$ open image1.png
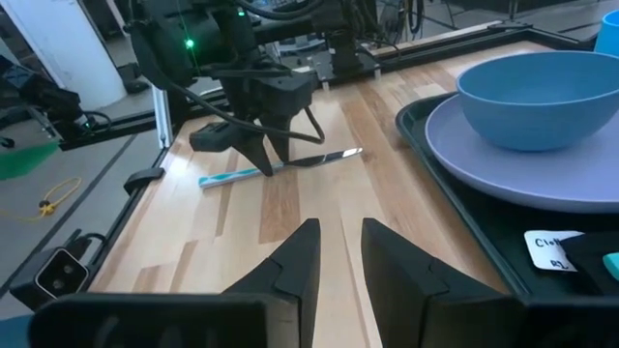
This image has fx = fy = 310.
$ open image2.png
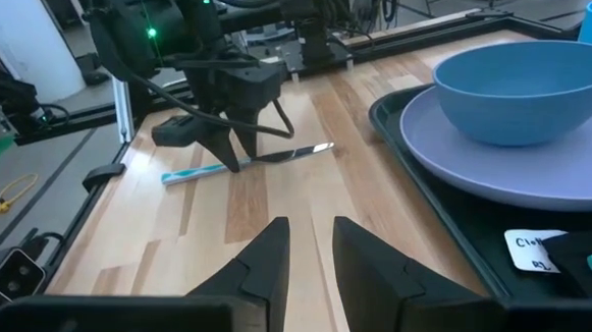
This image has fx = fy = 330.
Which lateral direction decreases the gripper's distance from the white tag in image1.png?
Right
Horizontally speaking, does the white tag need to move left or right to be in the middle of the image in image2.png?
Left
